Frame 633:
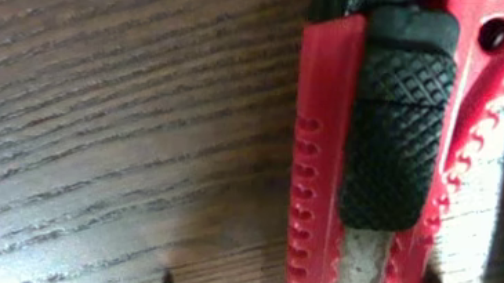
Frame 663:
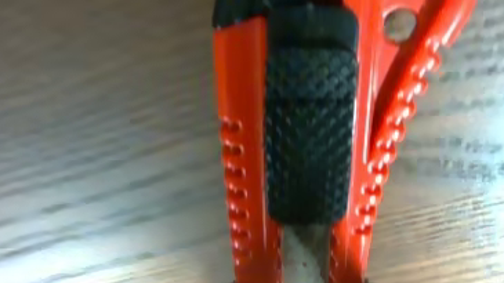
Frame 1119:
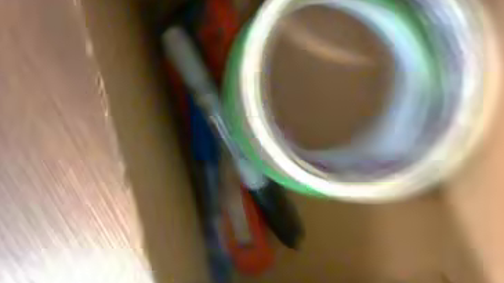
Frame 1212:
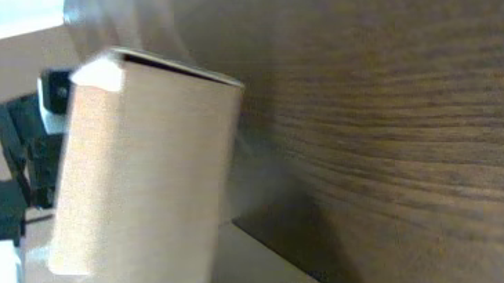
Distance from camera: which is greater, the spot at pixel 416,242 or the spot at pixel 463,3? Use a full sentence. Between the spot at pixel 416,242 and the spot at pixel 463,3, the one lying at greater depth is the spot at pixel 416,242.
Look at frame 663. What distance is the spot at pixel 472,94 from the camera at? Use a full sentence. The range from the camera to the spot at pixel 472,94 is 8.1 centimeters.
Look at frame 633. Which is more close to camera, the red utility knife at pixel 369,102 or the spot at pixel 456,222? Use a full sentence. Of the two, the red utility knife at pixel 369,102 and the spot at pixel 456,222, the one nearest the camera is the red utility knife at pixel 369,102.
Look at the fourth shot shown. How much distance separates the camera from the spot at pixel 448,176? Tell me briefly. The spot at pixel 448,176 sits 12.9 centimeters from the camera.
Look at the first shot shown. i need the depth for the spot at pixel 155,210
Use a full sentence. The spot at pixel 155,210 appears at a camera distance of 9.1 centimeters.
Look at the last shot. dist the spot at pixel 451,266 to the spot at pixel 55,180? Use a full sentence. The actual distance between the spot at pixel 451,266 and the spot at pixel 55,180 is close to 39.6 centimeters.
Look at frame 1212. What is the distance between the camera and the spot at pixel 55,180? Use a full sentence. The distance from the camera to the spot at pixel 55,180 is 44.9 centimeters.
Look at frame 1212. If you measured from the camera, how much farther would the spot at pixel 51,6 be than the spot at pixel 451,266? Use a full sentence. Relative to the camera, the spot at pixel 51,6 is deeper than the spot at pixel 451,266 by 74.8 centimeters.
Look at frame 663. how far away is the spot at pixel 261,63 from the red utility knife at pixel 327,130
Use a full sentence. The distance from the red utility knife at pixel 327,130 to the spot at pixel 261,63 is 1.5 centimeters.
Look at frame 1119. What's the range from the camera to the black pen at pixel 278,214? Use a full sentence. The depth of the black pen at pixel 278,214 is 25.2 centimeters.
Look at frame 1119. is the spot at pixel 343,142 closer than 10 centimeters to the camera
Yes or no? no
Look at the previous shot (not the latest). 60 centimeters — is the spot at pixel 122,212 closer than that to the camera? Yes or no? yes
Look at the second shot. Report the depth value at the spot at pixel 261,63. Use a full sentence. Looking through the camera, the spot at pixel 261,63 is about 7.2 centimeters away.
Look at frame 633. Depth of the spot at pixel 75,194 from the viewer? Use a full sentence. The spot at pixel 75,194 is at a depth of 9.1 centimeters.
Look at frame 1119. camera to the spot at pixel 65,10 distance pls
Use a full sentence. The picture puts the spot at pixel 65,10 at a depth of 23.0 centimeters.
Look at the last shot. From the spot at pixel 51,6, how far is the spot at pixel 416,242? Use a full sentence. The vector from the spot at pixel 51,6 to the spot at pixel 416,242 has a length of 90.3 centimeters.
